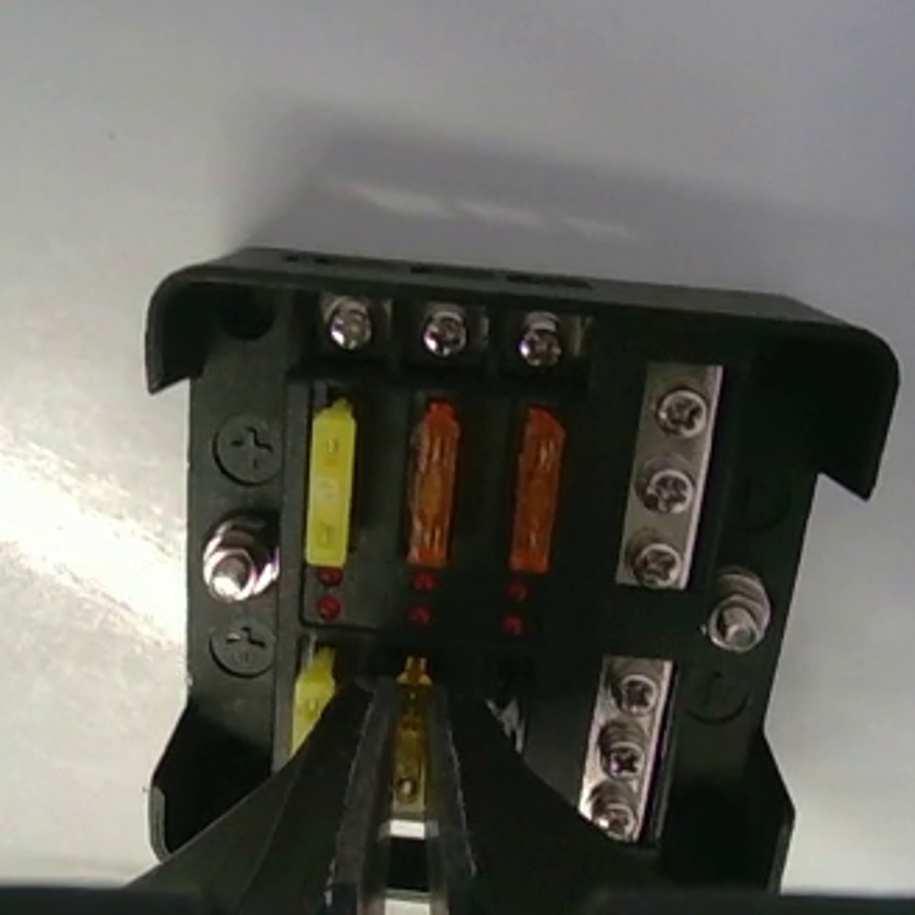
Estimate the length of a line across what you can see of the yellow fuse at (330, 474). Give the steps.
Real span ≈ 2.2 cm
Edge pixels: (326, 565), (335, 401)
Span in pixels = √((335 - 326)² + (565 - 401)²) = 164 px
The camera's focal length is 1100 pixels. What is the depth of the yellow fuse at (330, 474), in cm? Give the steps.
Depth = focal length × real span / span in pixels = 1100 × 2.2 / 164 = 14.8 cm
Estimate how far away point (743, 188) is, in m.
0.15
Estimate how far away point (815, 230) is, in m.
0.15
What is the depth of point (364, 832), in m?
0.10
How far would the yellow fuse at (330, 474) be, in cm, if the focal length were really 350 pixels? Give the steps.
Depth = focal length × real span / span in pixels = 350 × 2.2 / 164 = 4.7 cm
